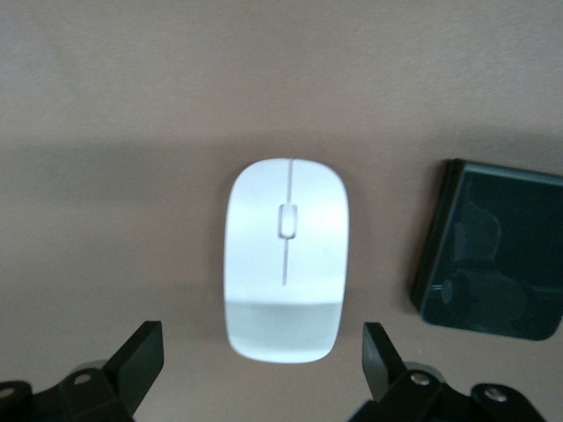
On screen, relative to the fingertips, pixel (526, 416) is lower.
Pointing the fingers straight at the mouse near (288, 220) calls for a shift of 12 millimeters to the right and 61 millimeters up.
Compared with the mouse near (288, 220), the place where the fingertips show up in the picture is lower.
